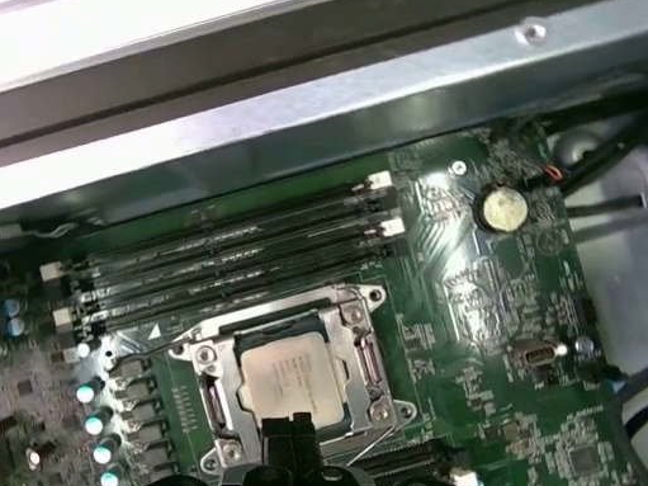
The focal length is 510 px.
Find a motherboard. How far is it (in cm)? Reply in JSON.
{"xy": [396, 296], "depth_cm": 23.2}
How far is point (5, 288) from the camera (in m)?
0.234
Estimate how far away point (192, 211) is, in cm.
23.1
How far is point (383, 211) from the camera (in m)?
0.218
